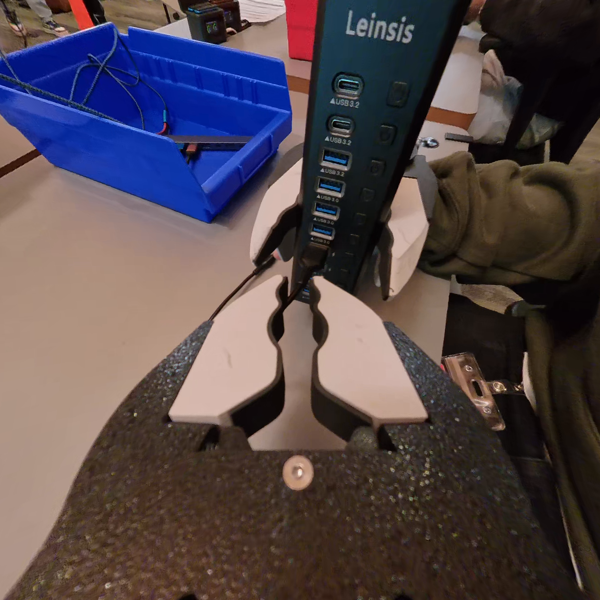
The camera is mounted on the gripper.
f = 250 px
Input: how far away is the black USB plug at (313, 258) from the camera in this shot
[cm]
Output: Close to 15.2 centimeters.
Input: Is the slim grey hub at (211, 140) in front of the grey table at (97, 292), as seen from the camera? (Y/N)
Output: N.
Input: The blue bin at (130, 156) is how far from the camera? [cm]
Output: I'd estimate 25.4 centimeters.
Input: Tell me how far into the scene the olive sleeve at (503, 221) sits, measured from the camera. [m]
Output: The camera is 0.238 meters from the olive sleeve at (503, 221).
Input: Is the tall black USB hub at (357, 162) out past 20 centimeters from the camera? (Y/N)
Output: N.
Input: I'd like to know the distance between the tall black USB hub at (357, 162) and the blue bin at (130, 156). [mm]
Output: Roughly 253 millimeters in a straight line.
